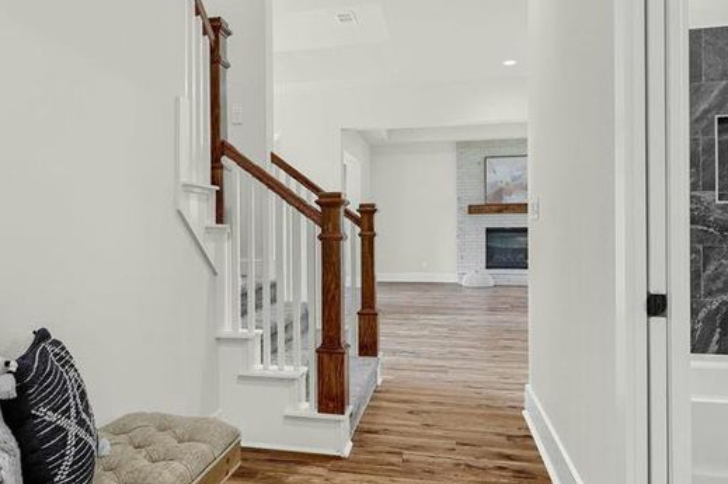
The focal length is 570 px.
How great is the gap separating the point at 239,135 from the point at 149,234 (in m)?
1.99

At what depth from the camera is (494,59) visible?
6.27m

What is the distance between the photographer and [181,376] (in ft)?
7.86

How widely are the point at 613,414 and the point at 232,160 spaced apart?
6.65ft

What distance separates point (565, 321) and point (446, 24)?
3511 mm

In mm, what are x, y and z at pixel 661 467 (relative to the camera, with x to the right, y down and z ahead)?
(760, 586, 1583)

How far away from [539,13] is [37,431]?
286 cm

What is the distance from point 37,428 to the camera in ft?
3.91

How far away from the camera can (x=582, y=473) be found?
212 cm

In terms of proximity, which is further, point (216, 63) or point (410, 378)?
point (410, 378)

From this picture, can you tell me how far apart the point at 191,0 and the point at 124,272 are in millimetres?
1396

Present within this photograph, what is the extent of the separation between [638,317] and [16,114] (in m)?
1.79

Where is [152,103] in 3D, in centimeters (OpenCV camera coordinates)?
(-87, -56, 220)

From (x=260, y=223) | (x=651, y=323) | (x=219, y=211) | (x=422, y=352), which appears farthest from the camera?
(x=422, y=352)

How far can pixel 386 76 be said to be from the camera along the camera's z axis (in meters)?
6.86

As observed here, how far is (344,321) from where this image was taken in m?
2.90

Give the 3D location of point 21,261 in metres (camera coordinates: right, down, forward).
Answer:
(-0.98, 0.06, 1.52)

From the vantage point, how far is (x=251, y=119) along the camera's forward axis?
3998mm

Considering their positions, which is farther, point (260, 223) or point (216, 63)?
point (260, 223)

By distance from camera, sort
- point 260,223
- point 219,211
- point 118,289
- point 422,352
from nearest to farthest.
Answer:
point 118,289 → point 219,211 → point 260,223 → point 422,352

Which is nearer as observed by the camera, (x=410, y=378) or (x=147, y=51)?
(x=147, y=51)

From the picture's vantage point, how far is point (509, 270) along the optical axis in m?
10.4

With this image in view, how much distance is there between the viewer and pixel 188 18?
258cm
